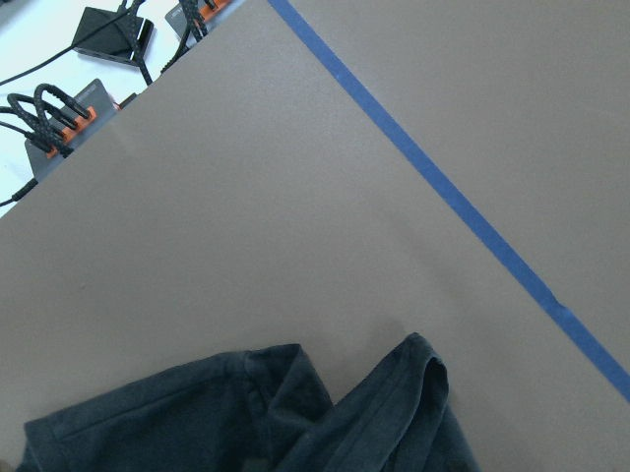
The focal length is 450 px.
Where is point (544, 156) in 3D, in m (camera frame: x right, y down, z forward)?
(0.132, -0.045, 0.262)

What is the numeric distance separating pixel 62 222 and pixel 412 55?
0.833 ft

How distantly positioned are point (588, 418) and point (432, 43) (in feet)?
0.761

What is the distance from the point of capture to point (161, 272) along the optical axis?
0.951 ft

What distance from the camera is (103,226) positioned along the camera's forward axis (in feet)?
0.985

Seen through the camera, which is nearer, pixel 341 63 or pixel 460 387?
pixel 460 387

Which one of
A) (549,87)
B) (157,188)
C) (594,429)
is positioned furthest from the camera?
(157,188)

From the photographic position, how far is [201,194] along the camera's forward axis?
0.966 ft

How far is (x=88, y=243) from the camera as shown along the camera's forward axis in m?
0.300

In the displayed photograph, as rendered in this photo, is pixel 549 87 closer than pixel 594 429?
No

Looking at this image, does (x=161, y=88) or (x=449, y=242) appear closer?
(x=449, y=242)

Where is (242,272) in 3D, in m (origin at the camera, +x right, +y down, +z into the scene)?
(-0.046, 0.024, 0.282)

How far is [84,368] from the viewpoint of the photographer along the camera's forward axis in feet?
0.944

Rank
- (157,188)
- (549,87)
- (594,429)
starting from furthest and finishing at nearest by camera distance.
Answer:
(157,188) > (549,87) > (594,429)

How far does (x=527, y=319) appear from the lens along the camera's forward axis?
0.251 metres

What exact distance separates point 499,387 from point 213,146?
22.5cm

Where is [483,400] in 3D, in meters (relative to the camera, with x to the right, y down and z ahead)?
(0.092, 0.091, 0.249)

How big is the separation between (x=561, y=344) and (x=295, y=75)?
225mm

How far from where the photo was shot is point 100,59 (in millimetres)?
424

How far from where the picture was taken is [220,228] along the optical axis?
289 mm

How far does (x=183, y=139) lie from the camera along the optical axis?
0.302 m

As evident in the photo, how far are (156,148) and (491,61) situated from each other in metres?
0.220

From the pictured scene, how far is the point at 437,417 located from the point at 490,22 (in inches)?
9.30
